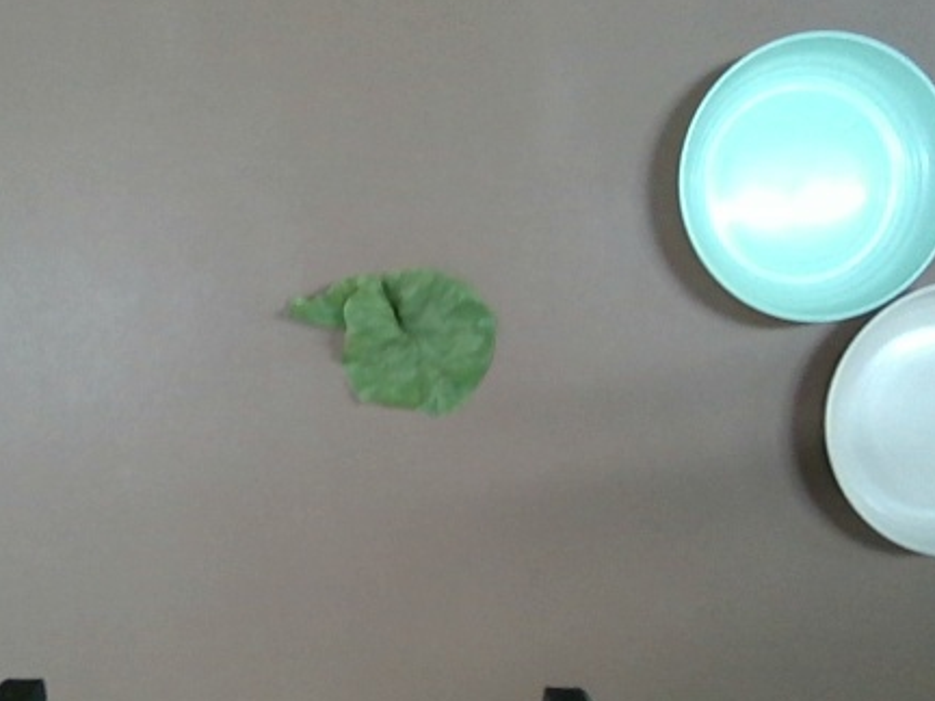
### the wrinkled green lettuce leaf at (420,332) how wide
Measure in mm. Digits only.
106

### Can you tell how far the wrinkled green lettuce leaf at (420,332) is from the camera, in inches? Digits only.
23.9

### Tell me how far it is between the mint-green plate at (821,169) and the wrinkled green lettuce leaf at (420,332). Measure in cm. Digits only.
31.0

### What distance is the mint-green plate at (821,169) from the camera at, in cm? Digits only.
59.7

